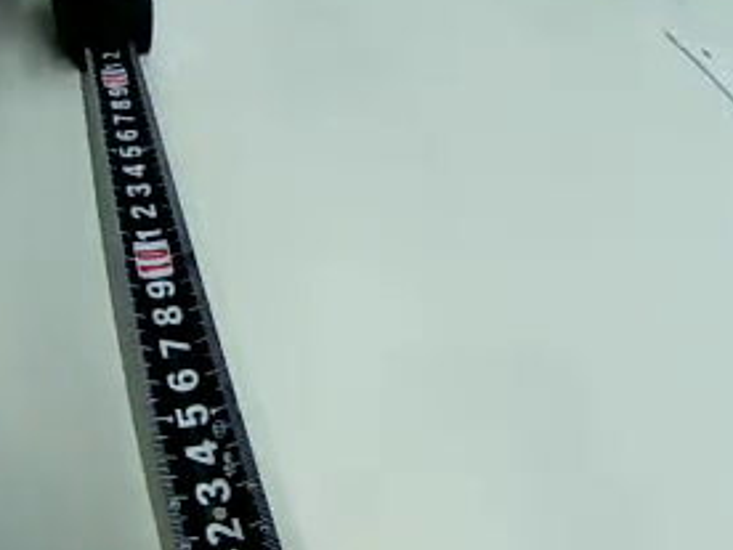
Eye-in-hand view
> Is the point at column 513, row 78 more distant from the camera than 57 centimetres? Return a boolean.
false
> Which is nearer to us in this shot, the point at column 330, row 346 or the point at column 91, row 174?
the point at column 330, row 346
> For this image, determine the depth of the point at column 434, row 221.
roughly 19.6 centimetres
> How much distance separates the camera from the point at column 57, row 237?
roughly 16.8 centimetres
